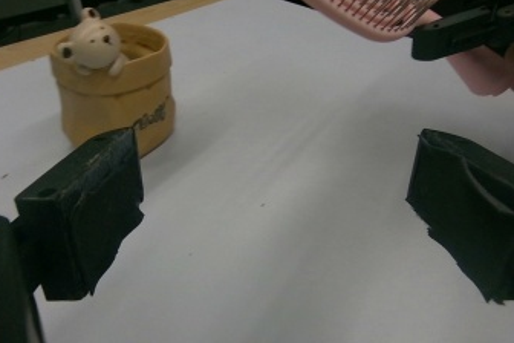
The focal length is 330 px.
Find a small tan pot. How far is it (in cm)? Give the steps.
Position in the image: (109, 101)
Edges: (60, 96), (169, 85)
Span in pixels = √((169 − 60)² + (96 − 85)²) = 110 px
True span ≈ 7.1 cm
Depth = focal length × true span ÷ span in pixels = 330 × 7.1 ÷ 110 = 21.3 cm
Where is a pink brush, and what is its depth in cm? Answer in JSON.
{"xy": [378, 5], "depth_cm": 18.1}
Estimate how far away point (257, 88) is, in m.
0.350
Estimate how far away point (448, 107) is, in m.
0.355
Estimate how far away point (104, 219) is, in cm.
8.0
